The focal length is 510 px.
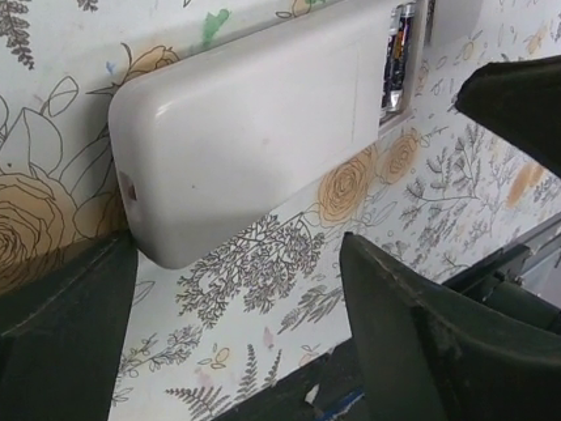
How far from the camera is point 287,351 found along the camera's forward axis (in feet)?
0.839

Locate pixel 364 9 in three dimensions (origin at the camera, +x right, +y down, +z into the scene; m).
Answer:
(0.026, -0.063, 0.160)

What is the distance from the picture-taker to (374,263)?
0.385 ft

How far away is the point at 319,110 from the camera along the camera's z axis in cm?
15.8

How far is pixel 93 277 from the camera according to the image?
0.107m

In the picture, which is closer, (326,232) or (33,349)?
(33,349)

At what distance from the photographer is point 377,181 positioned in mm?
247

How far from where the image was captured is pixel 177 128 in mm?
116

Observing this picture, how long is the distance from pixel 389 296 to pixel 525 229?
456 millimetres

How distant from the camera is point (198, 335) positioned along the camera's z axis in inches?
7.70

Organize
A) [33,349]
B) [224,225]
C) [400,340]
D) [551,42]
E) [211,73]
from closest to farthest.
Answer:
[33,349] < [400,340] < [211,73] < [224,225] < [551,42]

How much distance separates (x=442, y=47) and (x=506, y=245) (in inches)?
11.73

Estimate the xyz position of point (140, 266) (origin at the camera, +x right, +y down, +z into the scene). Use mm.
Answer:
(-44, 17, 158)

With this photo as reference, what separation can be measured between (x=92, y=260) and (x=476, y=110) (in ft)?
0.445

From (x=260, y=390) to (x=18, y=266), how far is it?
6.22 inches

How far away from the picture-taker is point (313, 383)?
0.306m

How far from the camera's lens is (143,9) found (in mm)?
120

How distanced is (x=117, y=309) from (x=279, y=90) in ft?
0.235

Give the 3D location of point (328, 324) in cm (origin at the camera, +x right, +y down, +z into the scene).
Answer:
(2.5, 6.0, 27.8)

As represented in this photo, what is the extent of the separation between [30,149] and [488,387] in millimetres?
104

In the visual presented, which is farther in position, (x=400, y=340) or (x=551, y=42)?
(x=551, y=42)

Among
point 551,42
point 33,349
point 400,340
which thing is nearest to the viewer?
point 33,349

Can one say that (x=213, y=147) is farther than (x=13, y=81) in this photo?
Yes
